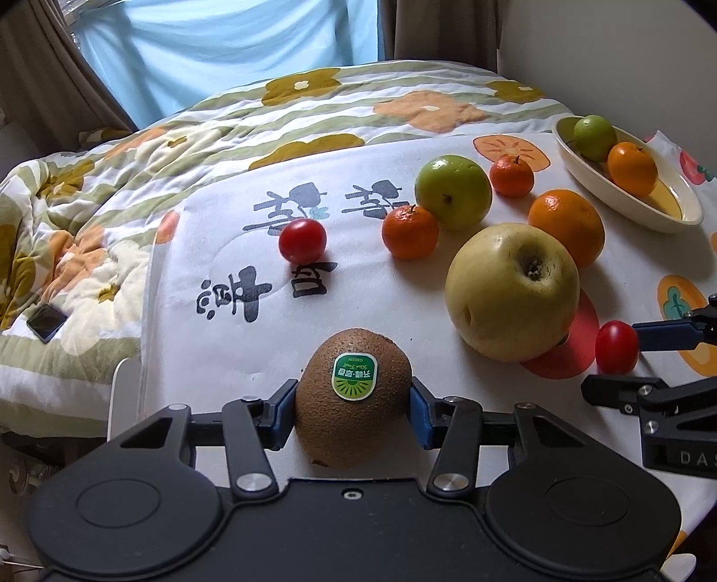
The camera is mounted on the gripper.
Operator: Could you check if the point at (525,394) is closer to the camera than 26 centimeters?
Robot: Yes
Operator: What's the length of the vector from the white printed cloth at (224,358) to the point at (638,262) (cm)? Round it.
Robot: The distance is about 32 centimeters.
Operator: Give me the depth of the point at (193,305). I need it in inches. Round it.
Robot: About 8 inches.
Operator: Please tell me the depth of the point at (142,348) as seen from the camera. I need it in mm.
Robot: Estimated at 178 millimeters.
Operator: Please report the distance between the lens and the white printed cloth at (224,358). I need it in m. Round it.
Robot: Estimated at 0.19 meters.
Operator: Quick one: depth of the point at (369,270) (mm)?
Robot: 215 millimeters from the camera.
